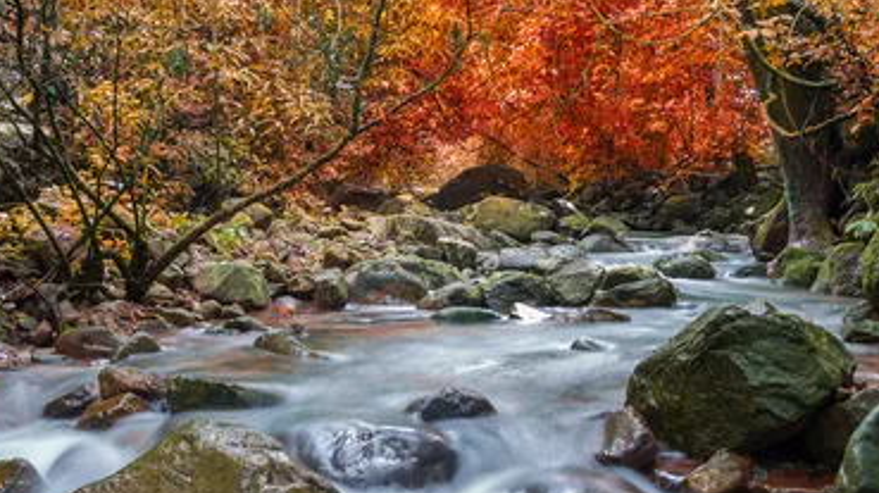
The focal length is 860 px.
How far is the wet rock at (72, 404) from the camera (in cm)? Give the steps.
Opposite edges: (43, 416), (93, 389)
Real size ≈ 34.3 cm
Size in pixels = sqrt((93 - 43)^2 + (416 - 389)^2) = 57 px
Distance from the camera = focal length * real size / size in pixels = 860 * 34.3 / 57 = 517.5 cm
